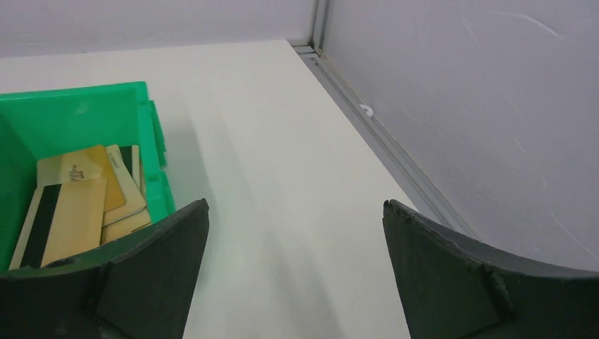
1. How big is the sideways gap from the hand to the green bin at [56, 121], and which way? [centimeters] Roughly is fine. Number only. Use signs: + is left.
+21
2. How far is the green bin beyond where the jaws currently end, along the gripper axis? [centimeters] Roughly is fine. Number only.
12
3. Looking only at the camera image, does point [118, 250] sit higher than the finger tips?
no
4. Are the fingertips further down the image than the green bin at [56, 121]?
yes
